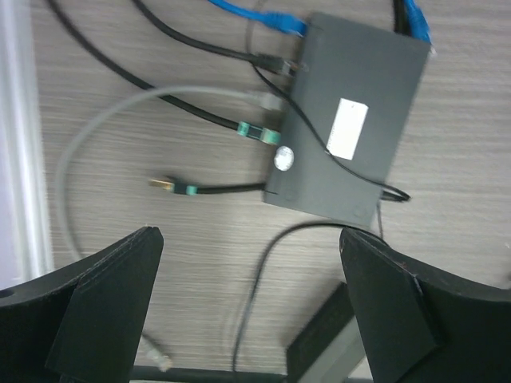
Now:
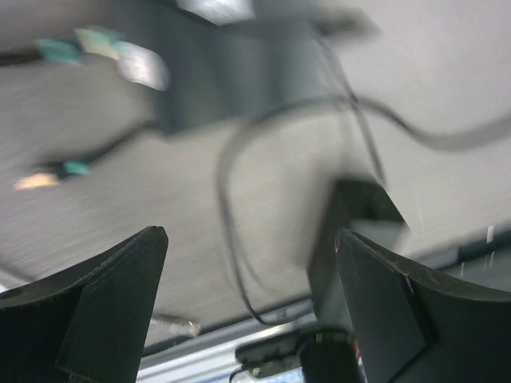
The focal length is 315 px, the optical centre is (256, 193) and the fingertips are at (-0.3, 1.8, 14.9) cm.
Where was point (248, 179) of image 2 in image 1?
[286, 256]
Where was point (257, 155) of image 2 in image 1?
[302, 243]
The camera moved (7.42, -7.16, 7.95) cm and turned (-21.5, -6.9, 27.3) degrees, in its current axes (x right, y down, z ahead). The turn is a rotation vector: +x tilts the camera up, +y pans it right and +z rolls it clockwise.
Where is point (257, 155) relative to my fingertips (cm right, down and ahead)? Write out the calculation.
Match in image 1: (302, 243)
Lens distortion: small
Corrected for the turn = (302, 243) rotated by (21.5, 6.9, -27.3) degrees = (332, 90)
Parallax in x = 332 - 257 = 75 px
Pixels from centre = 332 - 256 = 76 px
Depth = (focal length × move right - pixels from centre × move ahead) / parallax = (315 × 7.42 - 76 × 7.95) / 75 = (2337.3 - 604.2) / 75 = 1733.1 / 75 = 23.1 cm
Right of the camera = (x - centre x) × depth / focal length = (257 - 256) × 23.1 / 315 = 0.1 cm
Down from the camera = (y - centre y) × depth / focal length = (155 - 193) × 23.1 / 315 = -2.8 cm
From the fingertips = (right, down, depth) - fingertips = (0.1, -2.8, 23.1) - (-0.3, 1.8, 14.9) = (0.4, -4.6, 8.2) cm
Would closing now pinch that exact spot? no
